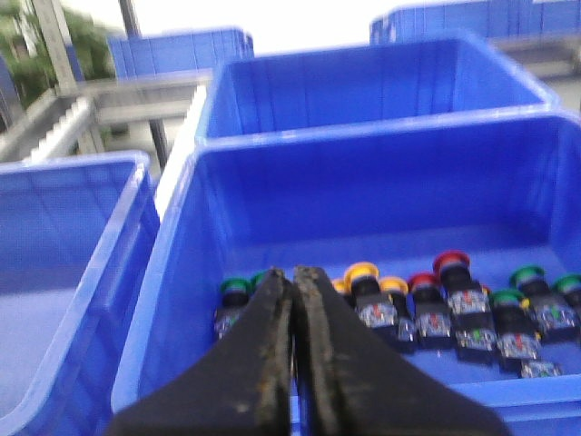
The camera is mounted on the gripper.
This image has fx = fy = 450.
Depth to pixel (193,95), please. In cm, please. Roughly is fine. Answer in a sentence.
Its depth is about 113 centimeters.
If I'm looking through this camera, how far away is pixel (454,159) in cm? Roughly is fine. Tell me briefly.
Close to 52 centimeters.
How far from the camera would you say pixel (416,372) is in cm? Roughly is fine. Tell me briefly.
Around 7 centimeters.
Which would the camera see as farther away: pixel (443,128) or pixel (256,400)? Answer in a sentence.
Pixel (443,128), it's more distant.
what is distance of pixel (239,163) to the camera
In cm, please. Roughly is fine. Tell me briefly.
51 centimeters.
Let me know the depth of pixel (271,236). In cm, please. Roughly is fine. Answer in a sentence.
It's about 57 centimeters away.
